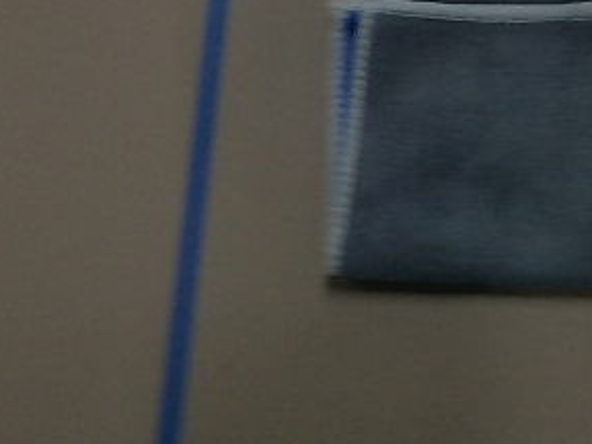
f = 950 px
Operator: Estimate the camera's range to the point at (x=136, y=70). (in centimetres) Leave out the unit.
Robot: 42.2
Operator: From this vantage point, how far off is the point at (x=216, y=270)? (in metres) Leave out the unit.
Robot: 0.402
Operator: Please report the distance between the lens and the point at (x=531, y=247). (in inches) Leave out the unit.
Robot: 14.5
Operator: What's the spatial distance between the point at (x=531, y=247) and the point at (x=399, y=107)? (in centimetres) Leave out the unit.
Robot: 7.7
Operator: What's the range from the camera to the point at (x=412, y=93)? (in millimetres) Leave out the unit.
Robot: 383
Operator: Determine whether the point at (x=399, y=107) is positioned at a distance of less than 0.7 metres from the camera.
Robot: yes
